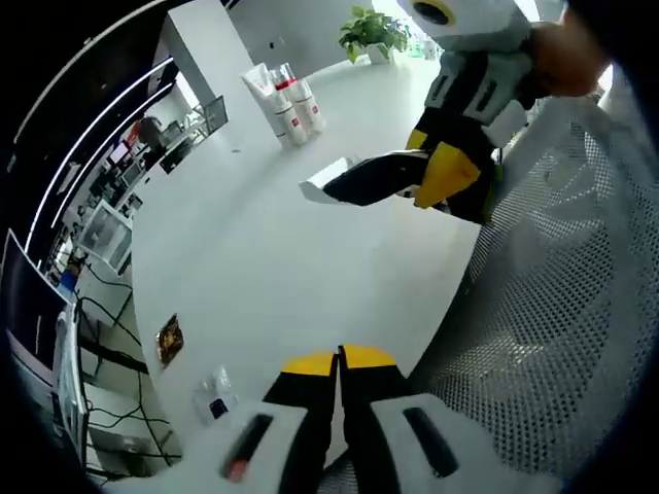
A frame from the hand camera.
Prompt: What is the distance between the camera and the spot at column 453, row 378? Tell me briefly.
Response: Close to 12.2 cm.

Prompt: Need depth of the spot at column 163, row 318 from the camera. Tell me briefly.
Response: About 24.3 cm from the camera.

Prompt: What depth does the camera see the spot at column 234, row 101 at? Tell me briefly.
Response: 211.9 cm or so.

